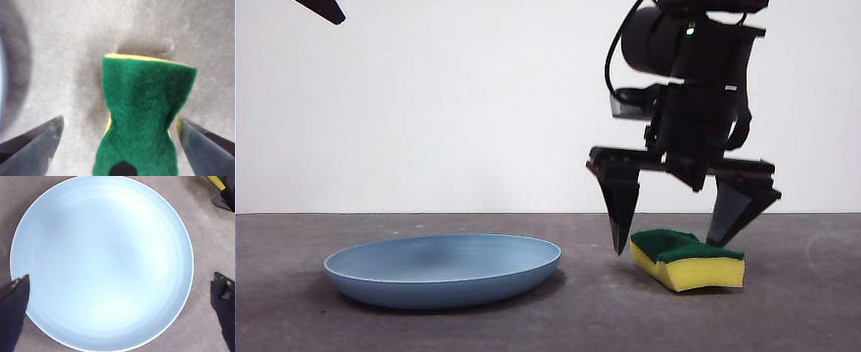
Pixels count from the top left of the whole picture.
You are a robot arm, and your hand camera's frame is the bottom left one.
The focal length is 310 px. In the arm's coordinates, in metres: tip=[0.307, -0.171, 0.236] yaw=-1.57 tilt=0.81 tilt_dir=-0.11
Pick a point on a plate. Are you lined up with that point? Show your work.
Plate: pixel (120, 277)
Going straight down, the gripper lands at: (97, 336)
Offset right in the picture ≈ 0.025 m
Offset up in the picture ≈ 0.064 m
Picture right, in the arm's axes = (cos(yaw), sin(yaw)) = (cos(-1.57), sin(-1.57)) = (0.001, -1.000)
Picture up, in the arm's axes = (-sin(yaw), cos(yaw)) = (1.000, 0.001)
Move = offset right × picture right + offset up × picture up = 0.025 × (0.001, -1.000) + 0.064 × (1.000, 0.001) = (0.064, -0.025) m
Target = tip + move = (0.307, -0.171) + (0.064, -0.025) = (0.371, -0.196) m
Length of the move = √(0.064² + (-0.025)²) = 0.069 m
Lined up (within 0.02 m)? 0.069 ≥ 0.02, so no
